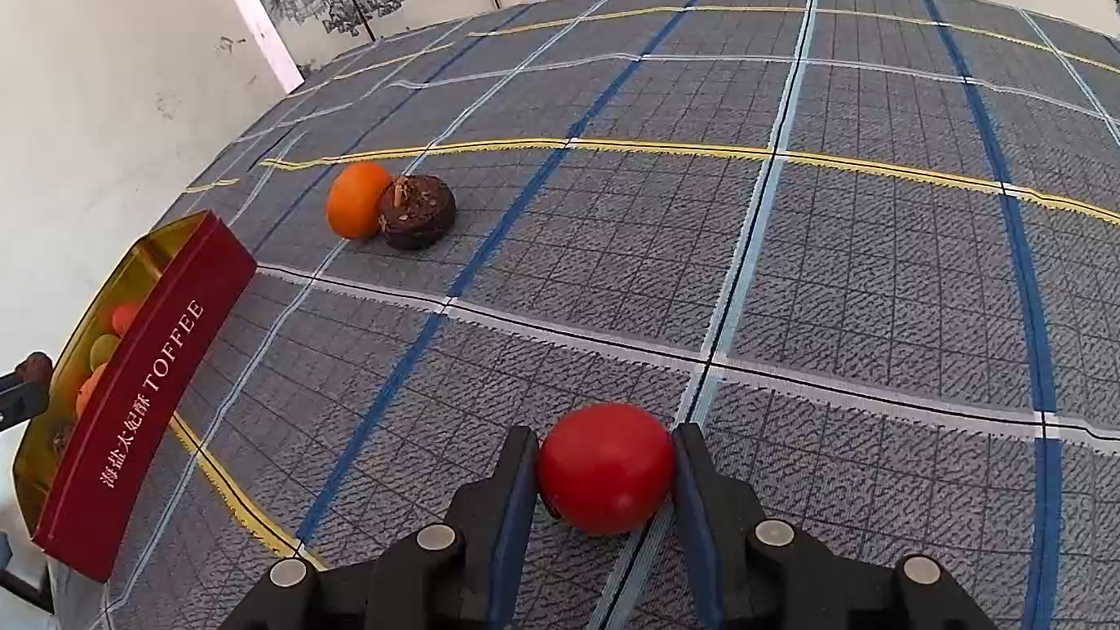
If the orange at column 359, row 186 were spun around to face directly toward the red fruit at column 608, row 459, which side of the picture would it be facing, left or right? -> right
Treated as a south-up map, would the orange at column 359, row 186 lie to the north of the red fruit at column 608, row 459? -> no
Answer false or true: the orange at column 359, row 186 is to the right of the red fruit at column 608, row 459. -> false
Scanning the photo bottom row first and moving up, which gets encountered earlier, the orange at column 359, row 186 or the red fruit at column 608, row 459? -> the red fruit
